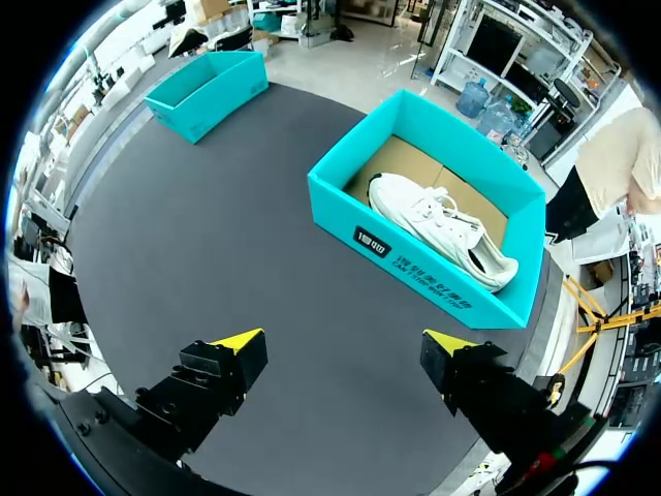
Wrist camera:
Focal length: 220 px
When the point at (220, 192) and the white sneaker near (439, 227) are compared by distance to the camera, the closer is the white sneaker near (439, 227).
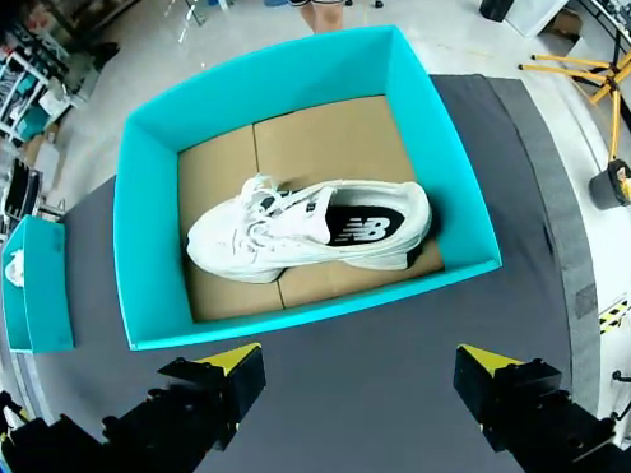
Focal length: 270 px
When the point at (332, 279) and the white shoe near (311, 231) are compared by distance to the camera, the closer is the white shoe near (311, 231).
